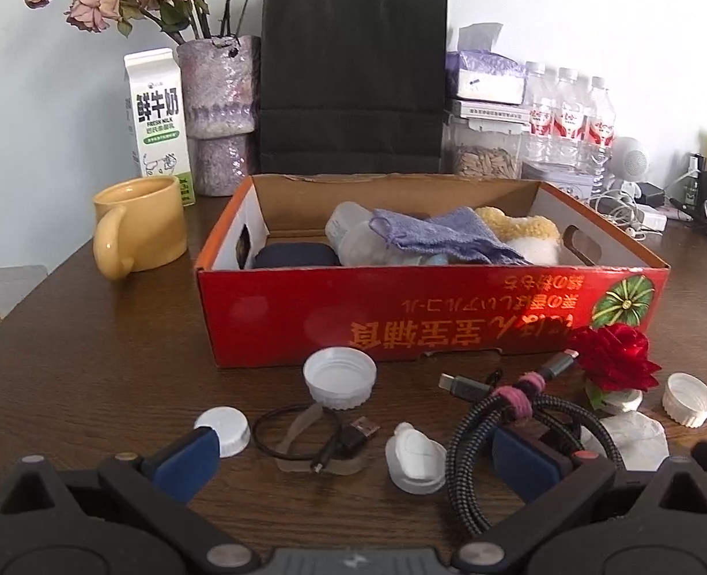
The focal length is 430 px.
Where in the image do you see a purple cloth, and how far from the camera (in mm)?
(434, 234), 284 mm

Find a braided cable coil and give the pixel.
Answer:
[463, 458]

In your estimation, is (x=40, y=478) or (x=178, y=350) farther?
(x=178, y=350)

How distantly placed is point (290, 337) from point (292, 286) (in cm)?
3.6

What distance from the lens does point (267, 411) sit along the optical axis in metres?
0.234

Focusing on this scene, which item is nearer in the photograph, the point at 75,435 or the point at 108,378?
the point at 75,435

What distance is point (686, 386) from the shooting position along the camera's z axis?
0.742ft

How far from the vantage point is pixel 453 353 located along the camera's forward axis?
28.1 centimetres

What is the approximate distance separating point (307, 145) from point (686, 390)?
1.753 feet

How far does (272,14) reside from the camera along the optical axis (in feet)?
1.634

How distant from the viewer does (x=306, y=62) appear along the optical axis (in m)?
0.532

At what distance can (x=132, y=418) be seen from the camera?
0.734 feet

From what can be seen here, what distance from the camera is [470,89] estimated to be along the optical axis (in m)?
0.514

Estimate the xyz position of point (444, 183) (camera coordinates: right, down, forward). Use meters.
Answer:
(0.097, -0.112, 0.447)

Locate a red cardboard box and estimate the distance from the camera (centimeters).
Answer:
(434, 308), 25.3 centimeters

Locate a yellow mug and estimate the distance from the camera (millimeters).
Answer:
(139, 228), 374 millimeters

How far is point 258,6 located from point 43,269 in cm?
71.2

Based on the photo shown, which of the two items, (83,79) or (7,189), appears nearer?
(83,79)

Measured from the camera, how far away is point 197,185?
0.621 meters

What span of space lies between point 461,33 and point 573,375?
56.0 centimetres

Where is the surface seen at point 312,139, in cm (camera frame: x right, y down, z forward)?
(-5.8, -20.9, 57.9)
